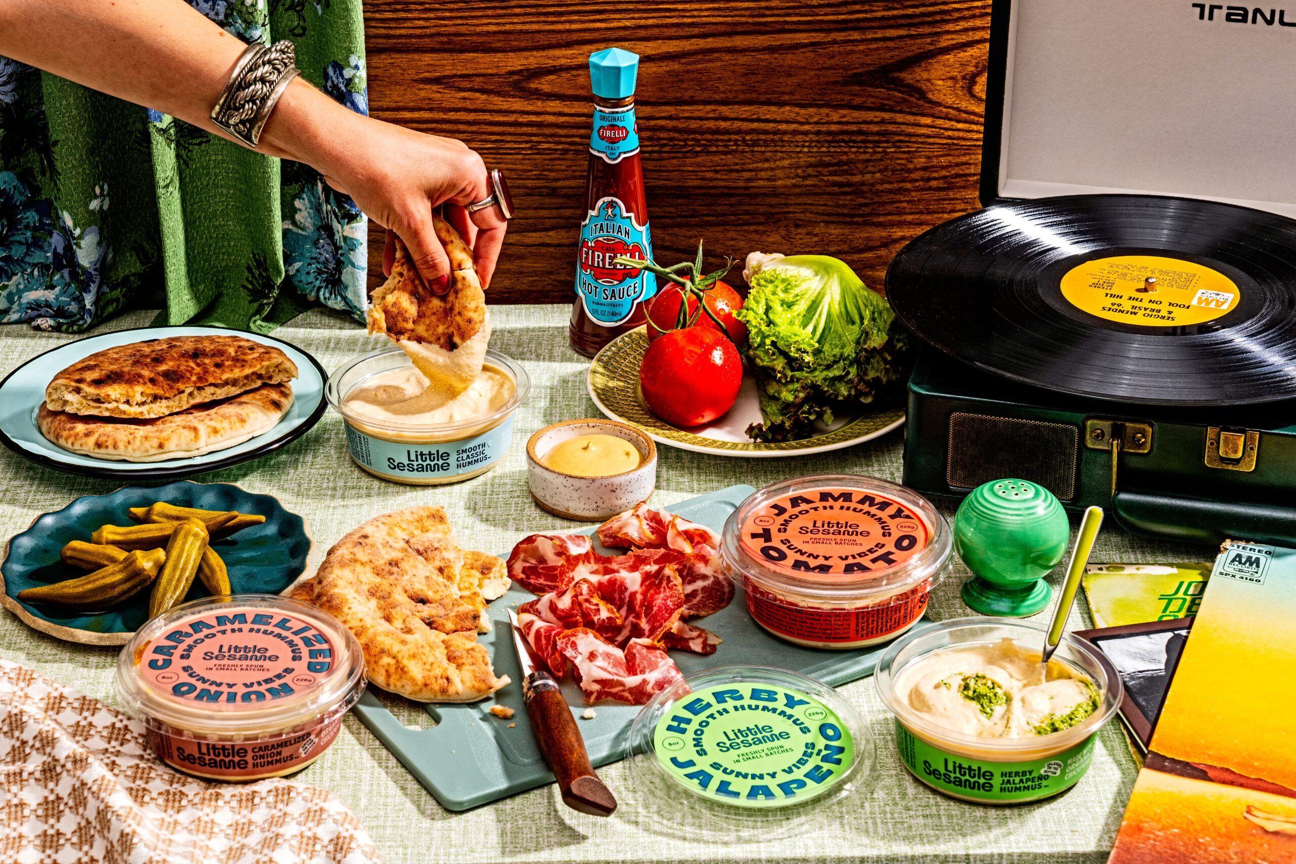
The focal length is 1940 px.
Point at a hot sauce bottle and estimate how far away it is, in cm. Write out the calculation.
Pixel: (612, 211)
Opposite edges: (591, 357), (619, 48)
Apparent span = √((619 - 591)² + (357 - 48)²) = 310 px
Actual span ≈ 20.2 cm
Depth = focal length × actual span / apparent span = 1940 × 20.2 / 310 = 126.4 cm
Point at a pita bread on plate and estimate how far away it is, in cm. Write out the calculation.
Pixel: (169, 427)
Opposite edges: (44, 436), (290, 407)
Apparent span = √((290 - 44)² + (436 - 407)²) = 248 px
Actual span ≈ 14.4 cm
Depth = focal length × actual span / apparent span = 1940 × 14.4 / 248 = 112.6 cm
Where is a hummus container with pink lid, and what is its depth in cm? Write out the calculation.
Pixel: (241, 686)
Opposite edges: (117, 691), (363, 677)
Apparent span = √((363 - 117)² + (691 - 677)²) = 246 px
Actual span ≈ 11.6 cm
Depth = focal length × actual span / apparent span = 1940 × 11.6 / 246 = 91.5 cm
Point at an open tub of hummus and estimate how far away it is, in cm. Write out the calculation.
Pixel: (997, 709)
Opposite edges: (878, 691), (1105, 722)
Apparent span = √((1105 - 878)² + (722 - 691)²) = 229 px
Actual span ≈ 10.7 cm
Depth = focal length × actual span / apparent span = 1940 × 10.7 / 229 = 90.6 cm
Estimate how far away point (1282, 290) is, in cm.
110.1
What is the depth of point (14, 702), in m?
0.919
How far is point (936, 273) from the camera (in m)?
1.129
